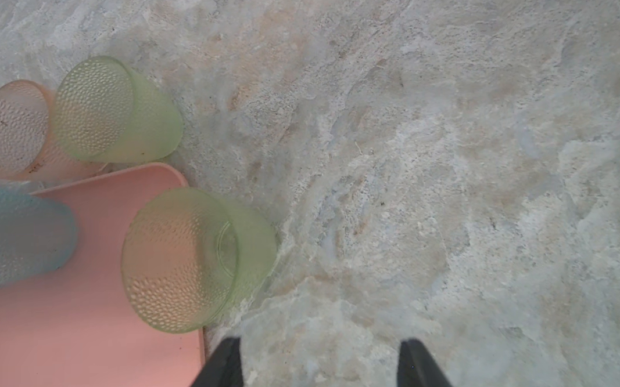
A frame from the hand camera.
1. From this vantage point, how far off is pixel (221, 24)? (Unit: cm)
About 35.3 cm.
2. How far away from the viewer does pixel (173, 11) sit? (Unit: cm)
About 36.8 cm.
3. Is the gap between the camera and pixel (6, 156) smaller than 20 cm?
No.
4. What's the distance to pixel (607, 173) from the camera position? (Unit: cm)
About 26.2 cm.
5. Please tell me the depth of pixel (41, 170) as seen from the camera. (Unit: cm)
About 31.1 cm.
6. Let me know the depth of pixel (317, 209). (Unit: cm)
About 31.7 cm.
7. How far is pixel (607, 173) to pixel (41, 170)? (Unit: cm)
About 41.3 cm.
